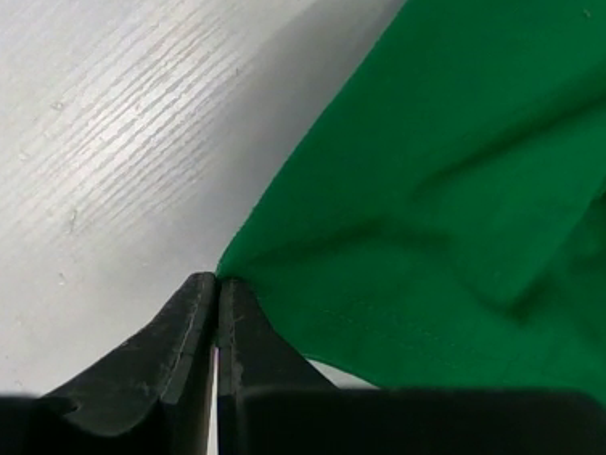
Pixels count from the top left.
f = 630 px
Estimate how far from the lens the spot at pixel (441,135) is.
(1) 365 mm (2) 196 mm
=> 2
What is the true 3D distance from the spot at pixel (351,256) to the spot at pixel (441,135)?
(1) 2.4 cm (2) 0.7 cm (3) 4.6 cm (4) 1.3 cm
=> 3
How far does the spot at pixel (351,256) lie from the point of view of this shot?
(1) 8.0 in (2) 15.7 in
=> 1
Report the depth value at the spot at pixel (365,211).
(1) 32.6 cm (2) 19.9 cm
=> 2
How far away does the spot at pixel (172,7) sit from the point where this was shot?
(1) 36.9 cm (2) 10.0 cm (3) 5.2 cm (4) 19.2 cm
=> 4
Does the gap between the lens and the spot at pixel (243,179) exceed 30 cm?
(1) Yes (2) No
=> 2
